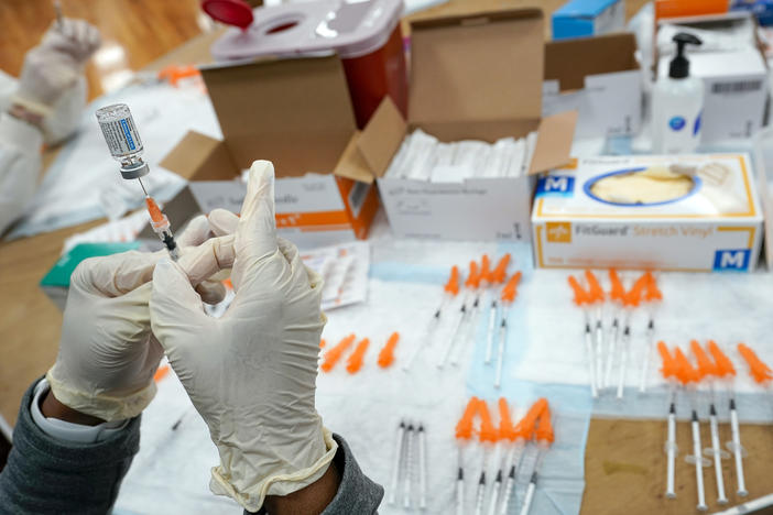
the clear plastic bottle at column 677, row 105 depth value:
876 mm
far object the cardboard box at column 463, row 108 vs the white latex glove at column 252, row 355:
the cardboard box
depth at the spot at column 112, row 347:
650 mm
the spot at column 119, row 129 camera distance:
609 mm
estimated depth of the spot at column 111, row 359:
662 mm
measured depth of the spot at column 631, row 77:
963 mm
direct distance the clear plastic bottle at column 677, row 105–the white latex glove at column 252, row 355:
541 mm
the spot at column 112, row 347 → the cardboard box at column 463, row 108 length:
497 mm
